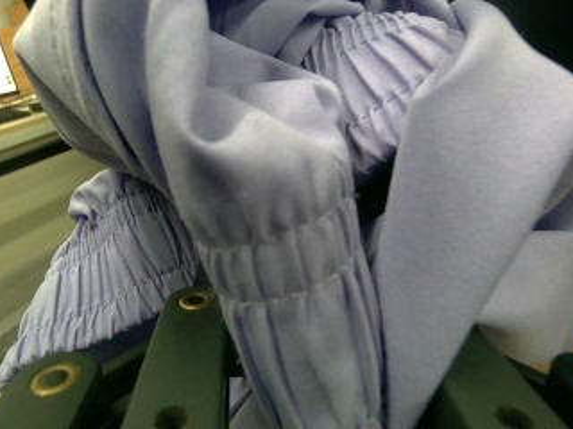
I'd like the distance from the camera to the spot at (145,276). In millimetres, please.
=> About 103 mm
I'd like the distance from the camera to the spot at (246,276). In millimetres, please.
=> About 60 mm
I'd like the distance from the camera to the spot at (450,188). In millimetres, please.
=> About 63 mm
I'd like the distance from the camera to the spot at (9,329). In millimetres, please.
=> About 1402 mm
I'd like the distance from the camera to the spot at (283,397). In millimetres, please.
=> About 63 mm
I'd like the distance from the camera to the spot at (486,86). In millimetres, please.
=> About 64 mm
